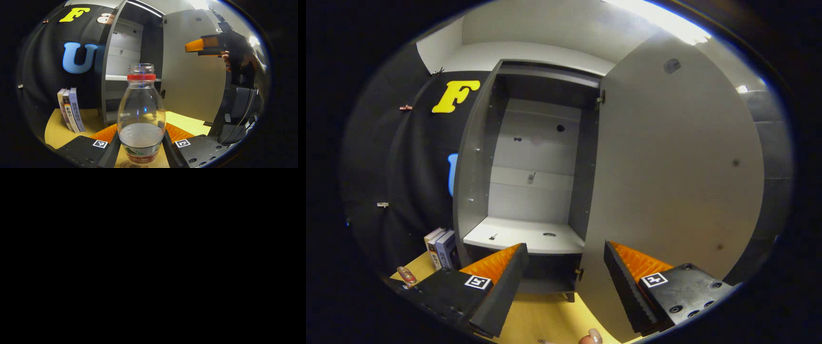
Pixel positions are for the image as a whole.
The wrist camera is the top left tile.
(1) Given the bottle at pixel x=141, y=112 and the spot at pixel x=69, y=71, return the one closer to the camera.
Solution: the bottle at pixel x=141, y=112
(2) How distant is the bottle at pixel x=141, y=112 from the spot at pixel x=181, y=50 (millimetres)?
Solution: ~453 mm
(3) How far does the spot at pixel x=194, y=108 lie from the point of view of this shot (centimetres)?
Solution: ~36.8 cm
